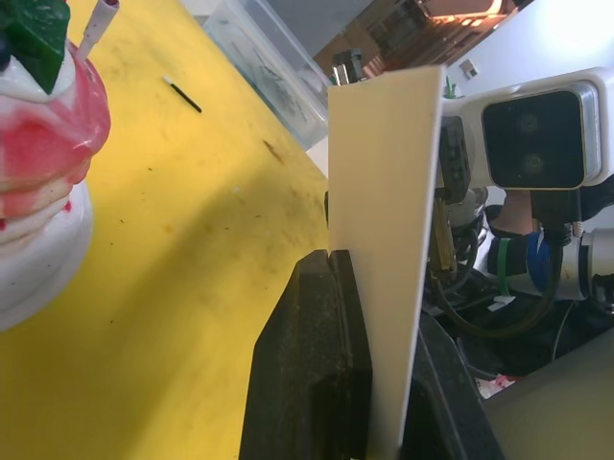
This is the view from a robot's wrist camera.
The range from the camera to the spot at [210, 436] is 6 in.
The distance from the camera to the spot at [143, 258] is 7 in.
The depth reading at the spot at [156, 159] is 9 in.
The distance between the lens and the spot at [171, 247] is 8 in.
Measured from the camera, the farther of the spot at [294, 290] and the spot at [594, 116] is the spot at [594, 116].
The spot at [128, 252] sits 7 in from the camera.
